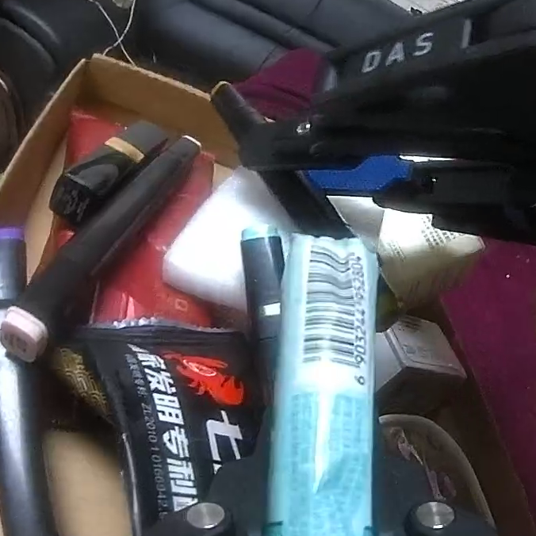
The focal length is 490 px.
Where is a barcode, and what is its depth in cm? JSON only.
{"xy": [331, 307], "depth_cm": 10.9}
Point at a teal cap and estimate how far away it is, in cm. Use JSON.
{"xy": [264, 282], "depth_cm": 15.1}
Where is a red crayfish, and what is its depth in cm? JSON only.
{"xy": [183, 393], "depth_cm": 11.7}
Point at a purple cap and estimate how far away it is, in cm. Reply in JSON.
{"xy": [5, 234], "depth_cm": 12.6}
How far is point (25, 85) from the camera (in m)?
0.93
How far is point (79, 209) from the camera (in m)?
0.15
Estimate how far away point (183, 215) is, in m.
0.20
